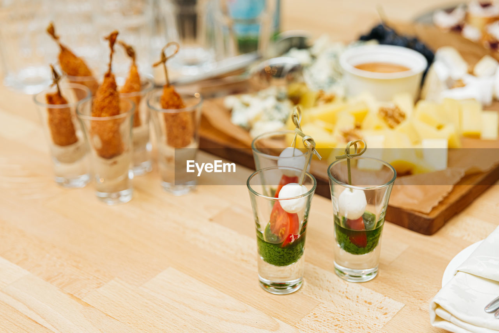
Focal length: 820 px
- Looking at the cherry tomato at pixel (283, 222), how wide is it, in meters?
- Maybe 0.020 m.
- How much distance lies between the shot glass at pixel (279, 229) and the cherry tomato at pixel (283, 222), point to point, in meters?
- roughly 0.006 m
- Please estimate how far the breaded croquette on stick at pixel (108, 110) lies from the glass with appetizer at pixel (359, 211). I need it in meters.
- They're about 0.217 m apart.
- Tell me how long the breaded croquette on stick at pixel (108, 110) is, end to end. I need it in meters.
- It's 0.096 m long.
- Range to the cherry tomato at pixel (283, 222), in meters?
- It's about 0.523 m away.
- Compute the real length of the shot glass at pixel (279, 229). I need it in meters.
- It measures roughly 0.083 m.
